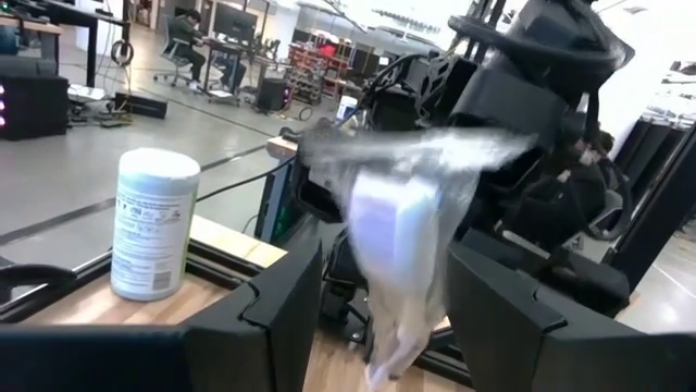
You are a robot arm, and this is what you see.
From the lens, the point at (x=320, y=198) is about 0.24 metres away.
Measured point to point, the point at (x=303, y=38) and the point at (x=218, y=195) are 3.26 metres apart.
The point at (x=177, y=136) has a depth from the camera of 3.77 metres.
Ranking the point at (x=486, y=306) and the point at (x=303, y=38) by depth, the farther comes out as the point at (x=303, y=38).
